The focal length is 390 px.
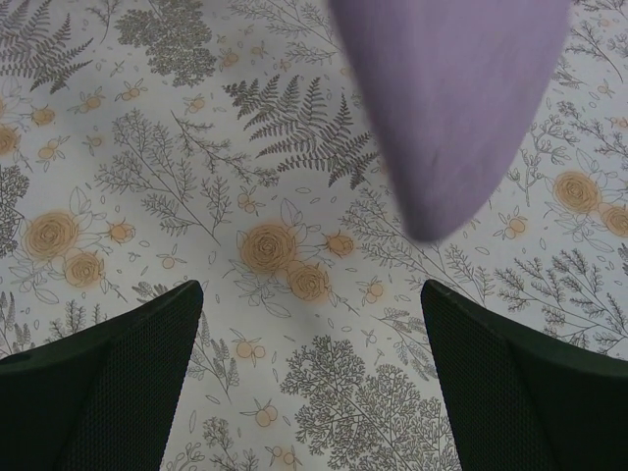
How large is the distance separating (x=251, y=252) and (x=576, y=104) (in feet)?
1.078

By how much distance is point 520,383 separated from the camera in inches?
3.05

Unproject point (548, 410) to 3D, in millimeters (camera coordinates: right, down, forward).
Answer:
(42, 31, 68)

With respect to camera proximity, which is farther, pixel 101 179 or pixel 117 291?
pixel 101 179

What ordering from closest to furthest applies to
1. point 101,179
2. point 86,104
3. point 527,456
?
point 527,456, point 101,179, point 86,104

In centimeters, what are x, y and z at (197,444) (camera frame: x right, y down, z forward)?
(-7.7, 13.6, 25.3)

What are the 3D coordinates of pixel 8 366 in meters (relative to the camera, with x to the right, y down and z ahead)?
(-0.057, 0.024, 0.071)

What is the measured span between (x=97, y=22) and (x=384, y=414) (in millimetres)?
439

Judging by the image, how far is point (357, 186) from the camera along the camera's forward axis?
321mm

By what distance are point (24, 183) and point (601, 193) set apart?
48.4 cm

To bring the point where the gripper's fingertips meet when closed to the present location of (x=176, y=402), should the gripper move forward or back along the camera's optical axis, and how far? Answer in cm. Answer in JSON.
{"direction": "back", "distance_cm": 2.6}

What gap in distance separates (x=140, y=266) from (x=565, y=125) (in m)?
0.387

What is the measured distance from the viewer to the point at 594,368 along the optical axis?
2.64 inches

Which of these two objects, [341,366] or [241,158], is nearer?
[341,366]

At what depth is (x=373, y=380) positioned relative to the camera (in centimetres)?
26.9

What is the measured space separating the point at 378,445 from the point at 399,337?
0.074 m

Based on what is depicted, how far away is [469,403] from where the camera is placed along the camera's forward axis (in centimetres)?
10.4

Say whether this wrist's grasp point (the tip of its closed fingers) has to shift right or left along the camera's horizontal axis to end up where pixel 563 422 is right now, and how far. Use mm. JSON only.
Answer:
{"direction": "right", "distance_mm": 43}

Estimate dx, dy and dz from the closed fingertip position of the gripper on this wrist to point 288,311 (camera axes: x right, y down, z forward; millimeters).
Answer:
(-17, 34, 135)

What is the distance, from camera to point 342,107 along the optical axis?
0.347 m

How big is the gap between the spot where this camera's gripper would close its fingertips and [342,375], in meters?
0.144

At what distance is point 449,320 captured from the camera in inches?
4.67

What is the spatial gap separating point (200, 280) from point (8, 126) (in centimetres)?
22.7

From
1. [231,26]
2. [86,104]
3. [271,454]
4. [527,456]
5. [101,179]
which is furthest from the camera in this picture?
[231,26]

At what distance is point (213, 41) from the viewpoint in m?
0.371

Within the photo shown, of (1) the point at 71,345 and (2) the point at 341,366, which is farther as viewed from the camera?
(2) the point at 341,366

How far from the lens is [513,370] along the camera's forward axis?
8.0 centimetres
